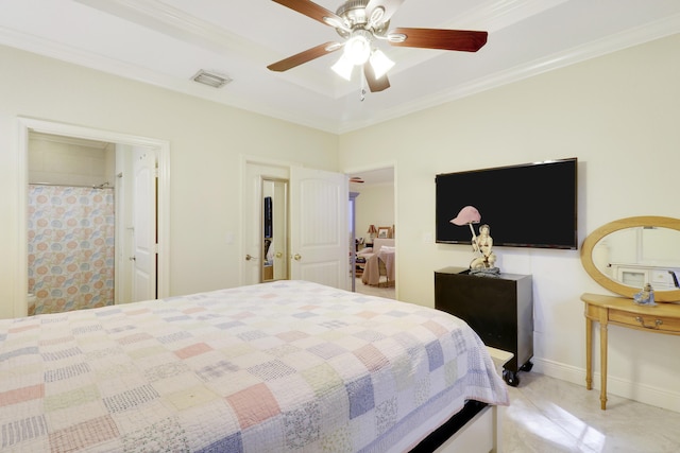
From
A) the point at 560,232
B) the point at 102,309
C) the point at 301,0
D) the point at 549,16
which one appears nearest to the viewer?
the point at 301,0

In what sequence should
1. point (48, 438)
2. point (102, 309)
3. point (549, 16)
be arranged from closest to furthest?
1. point (48, 438)
2. point (102, 309)
3. point (549, 16)

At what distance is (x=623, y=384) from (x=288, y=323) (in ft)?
8.26

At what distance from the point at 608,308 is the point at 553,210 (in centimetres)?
80

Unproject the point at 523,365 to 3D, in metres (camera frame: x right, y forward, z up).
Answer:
(1.51, 2.58, -1.15)

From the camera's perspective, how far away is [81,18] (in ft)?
6.66

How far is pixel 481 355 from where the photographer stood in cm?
148

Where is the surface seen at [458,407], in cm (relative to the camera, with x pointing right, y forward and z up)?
(51, 133, -77)

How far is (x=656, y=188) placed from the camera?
2143 mm

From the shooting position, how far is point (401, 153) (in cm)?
362

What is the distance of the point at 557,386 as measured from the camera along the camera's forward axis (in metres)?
2.42

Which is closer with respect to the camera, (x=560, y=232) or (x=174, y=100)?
(x=560, y=232)

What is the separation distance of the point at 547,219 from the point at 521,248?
35 cm

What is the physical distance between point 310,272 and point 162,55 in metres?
2.54

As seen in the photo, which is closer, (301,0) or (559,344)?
(301,0)

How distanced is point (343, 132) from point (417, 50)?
182cm

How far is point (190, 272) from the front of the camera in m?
2.99

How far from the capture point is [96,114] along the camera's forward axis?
2496mm

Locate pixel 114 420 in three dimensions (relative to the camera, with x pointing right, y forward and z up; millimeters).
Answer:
(-514, 713, -443)

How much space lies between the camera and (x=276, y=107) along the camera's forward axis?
3.54 m

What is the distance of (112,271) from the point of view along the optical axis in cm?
415

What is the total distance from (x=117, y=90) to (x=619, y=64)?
3.89 meters
